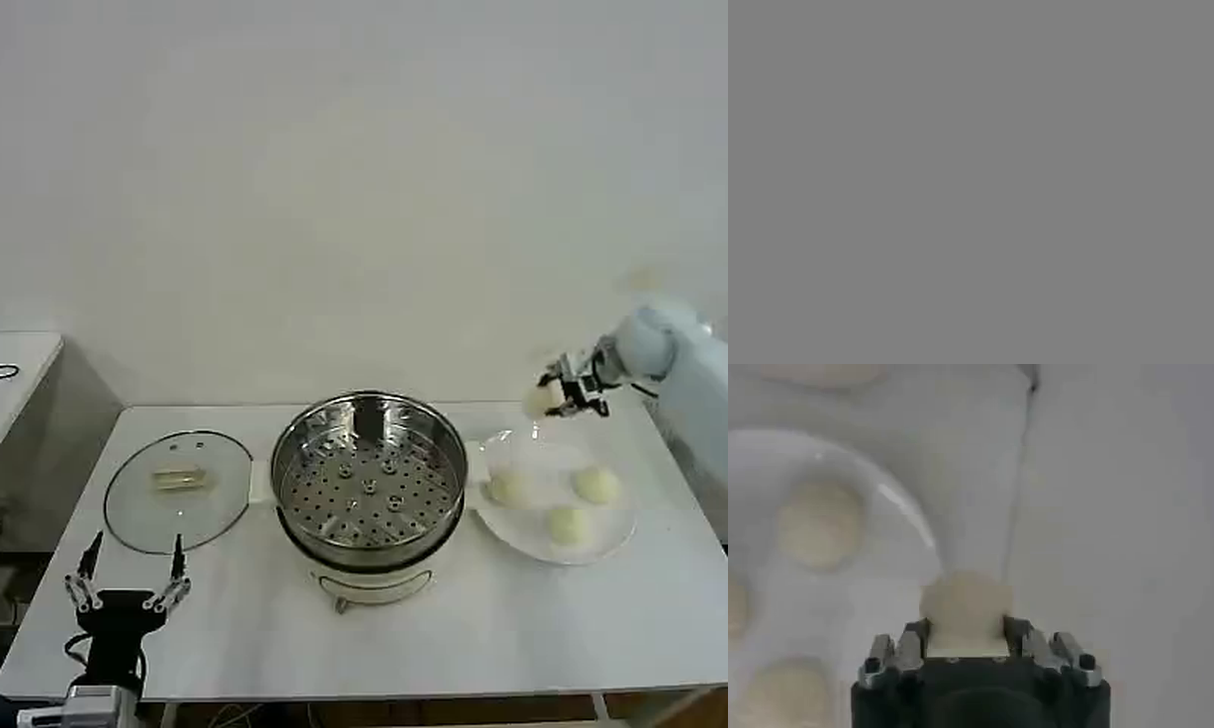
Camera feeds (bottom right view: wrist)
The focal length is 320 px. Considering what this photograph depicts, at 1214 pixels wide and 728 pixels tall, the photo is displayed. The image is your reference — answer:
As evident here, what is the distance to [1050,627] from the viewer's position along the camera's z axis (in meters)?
0.49

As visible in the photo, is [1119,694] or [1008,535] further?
[1119,694]

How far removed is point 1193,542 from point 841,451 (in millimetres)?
735

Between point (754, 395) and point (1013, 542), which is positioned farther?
point (1013, 542)

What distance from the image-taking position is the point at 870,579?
1.104 feet

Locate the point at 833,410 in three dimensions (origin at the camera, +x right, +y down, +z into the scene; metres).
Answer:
(-0.141, -0.138, 0.323)

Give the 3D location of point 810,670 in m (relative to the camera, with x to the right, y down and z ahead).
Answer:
(-0.156, 0.121, 0.302)

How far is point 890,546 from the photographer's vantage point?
1.127 feet

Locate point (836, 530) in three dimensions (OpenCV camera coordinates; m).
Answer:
(-0.135, -0.015, 0.316)

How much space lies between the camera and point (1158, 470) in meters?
0.65

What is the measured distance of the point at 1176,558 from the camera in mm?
671

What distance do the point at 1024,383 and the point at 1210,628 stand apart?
69.9 cm

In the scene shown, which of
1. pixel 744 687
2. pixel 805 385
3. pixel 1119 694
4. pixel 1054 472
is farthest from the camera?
pixel 1119 694

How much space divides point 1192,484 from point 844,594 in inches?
29.00

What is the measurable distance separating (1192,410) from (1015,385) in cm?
48.0

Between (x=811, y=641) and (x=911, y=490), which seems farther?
(x=911, y=490)

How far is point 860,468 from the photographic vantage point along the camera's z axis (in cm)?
31.4

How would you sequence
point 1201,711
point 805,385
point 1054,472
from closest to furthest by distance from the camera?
point 805,385
point 1054,472
point 1201,711

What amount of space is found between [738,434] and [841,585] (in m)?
0.16

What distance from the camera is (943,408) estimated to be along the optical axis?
394 millimetres

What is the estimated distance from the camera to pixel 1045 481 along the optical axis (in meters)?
0.49

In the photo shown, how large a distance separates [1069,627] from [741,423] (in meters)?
0.49

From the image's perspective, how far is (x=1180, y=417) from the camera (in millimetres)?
682
